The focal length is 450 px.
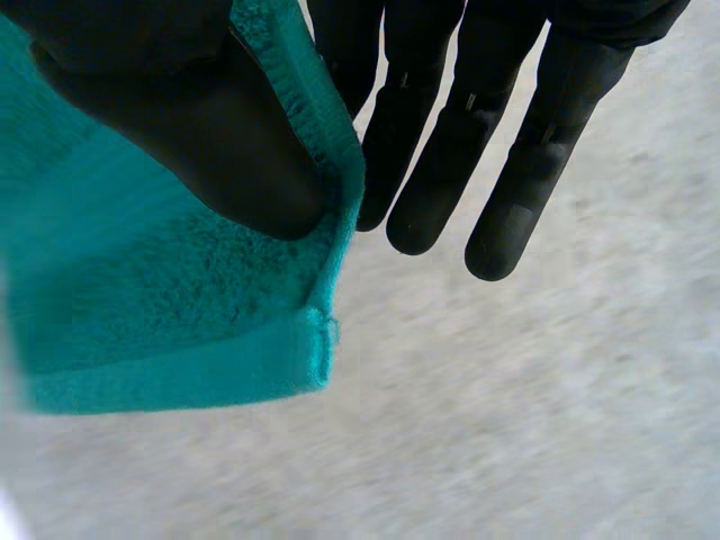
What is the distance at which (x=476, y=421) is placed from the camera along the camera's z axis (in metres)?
0.63

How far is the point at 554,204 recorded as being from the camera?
0.65 meters

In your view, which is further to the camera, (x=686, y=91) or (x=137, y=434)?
(x=686, y=91)

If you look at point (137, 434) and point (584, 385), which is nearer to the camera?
point (137, 434)

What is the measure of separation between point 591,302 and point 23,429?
772mm

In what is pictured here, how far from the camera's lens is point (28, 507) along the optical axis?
0.51 metres

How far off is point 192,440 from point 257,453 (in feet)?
0.27

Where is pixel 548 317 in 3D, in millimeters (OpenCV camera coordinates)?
(284, 76, 653)

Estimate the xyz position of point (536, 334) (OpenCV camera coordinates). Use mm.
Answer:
(264, 100, 649)

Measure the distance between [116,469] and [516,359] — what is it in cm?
54.7

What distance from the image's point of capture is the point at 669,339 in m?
0.70

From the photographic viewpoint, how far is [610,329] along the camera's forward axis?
2.216ft

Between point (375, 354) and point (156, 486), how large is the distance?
1.037ft

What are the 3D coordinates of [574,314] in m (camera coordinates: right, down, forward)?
(0.327, 0.072, 0.662)

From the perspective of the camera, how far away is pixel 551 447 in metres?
0.66

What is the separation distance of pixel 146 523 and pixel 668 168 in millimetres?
902

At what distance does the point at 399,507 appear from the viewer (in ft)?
1.99

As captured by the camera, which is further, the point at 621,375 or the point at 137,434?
the point at 621,375

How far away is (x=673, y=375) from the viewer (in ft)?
2.30

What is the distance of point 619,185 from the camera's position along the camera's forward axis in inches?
26.63

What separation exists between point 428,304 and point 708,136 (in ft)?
1.80
